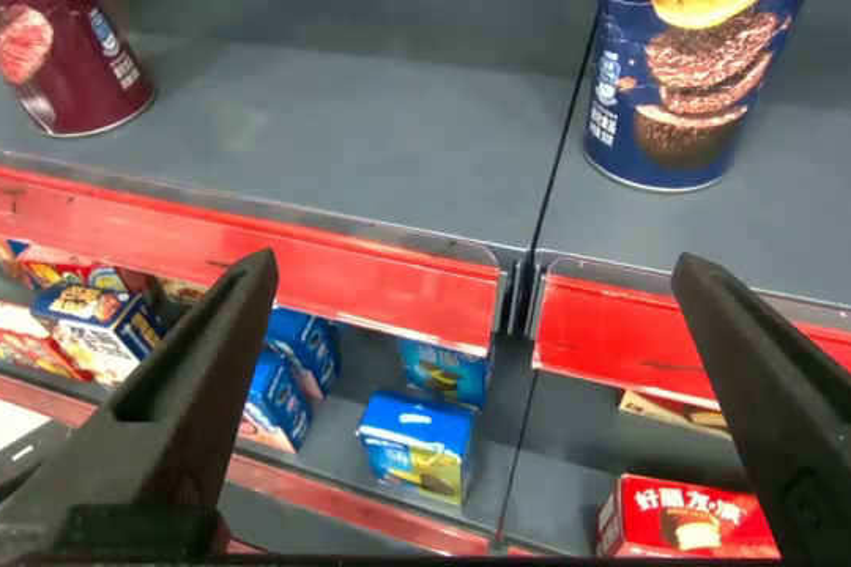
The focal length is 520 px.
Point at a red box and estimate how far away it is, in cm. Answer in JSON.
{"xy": [667, 518], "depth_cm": 42.7}
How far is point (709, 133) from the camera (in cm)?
21.1
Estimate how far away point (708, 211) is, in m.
0.224
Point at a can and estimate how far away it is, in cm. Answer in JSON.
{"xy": [684, 54], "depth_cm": 19.2}
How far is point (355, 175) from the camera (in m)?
0.252
